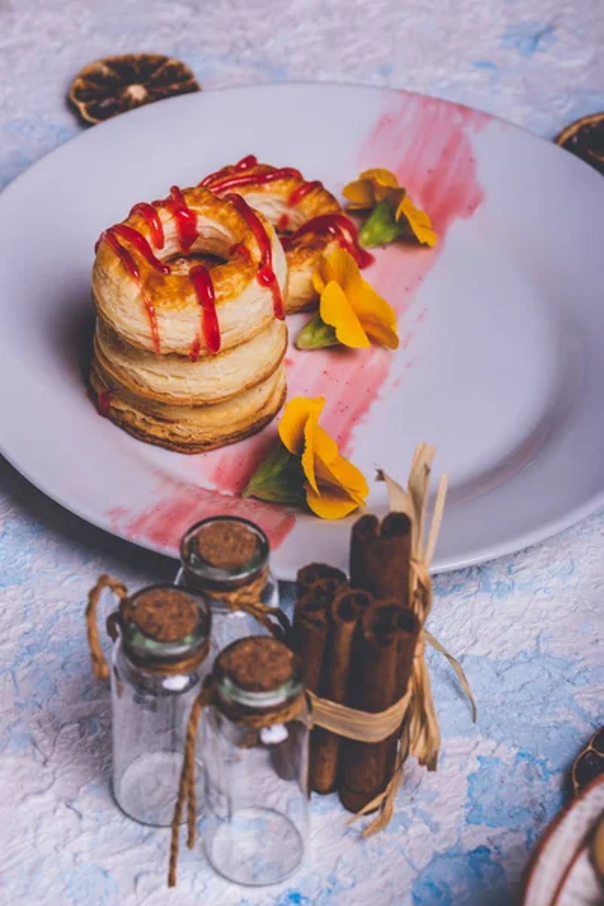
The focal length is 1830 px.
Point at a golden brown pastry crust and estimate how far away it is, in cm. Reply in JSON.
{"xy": [189, 417], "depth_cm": 70.6}
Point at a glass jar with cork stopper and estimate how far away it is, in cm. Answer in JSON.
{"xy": [150, 689], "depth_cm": 55.4}
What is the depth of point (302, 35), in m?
0.980
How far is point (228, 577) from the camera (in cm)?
53.8
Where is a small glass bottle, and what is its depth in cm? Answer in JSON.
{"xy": [255, 763], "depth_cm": 57.7}
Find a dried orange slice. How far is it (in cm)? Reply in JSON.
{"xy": [127, 83], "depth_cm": 91.7}
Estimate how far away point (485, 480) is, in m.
0.704
